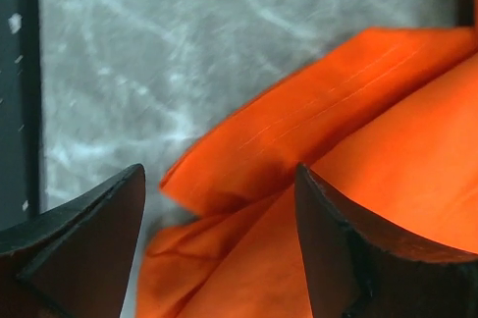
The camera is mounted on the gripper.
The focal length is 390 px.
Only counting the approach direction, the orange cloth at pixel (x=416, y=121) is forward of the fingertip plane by 1 cm.
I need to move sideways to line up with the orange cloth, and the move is 7 cm right.
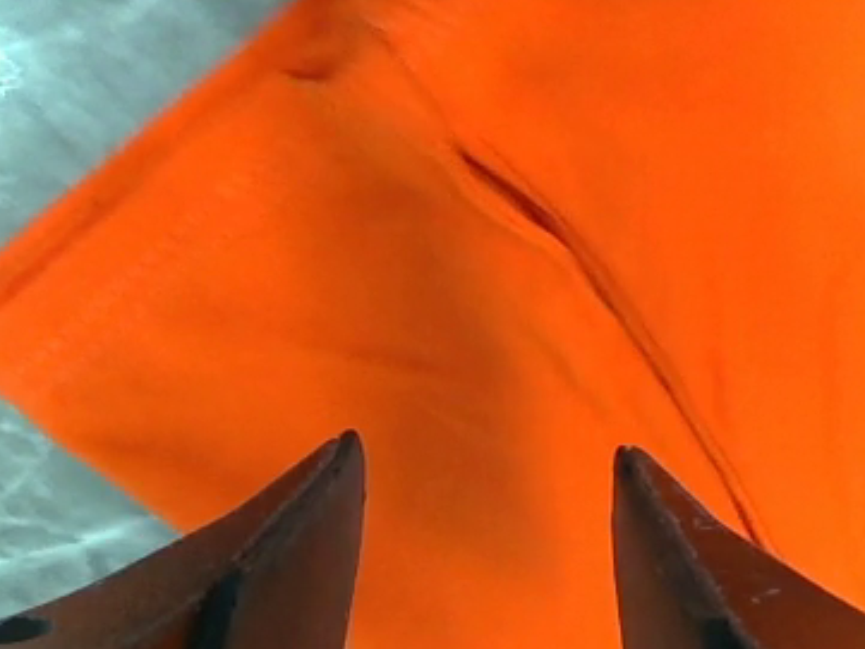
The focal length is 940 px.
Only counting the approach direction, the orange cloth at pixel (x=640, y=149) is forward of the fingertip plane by 8 cm.
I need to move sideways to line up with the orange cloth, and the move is 3 cm right.
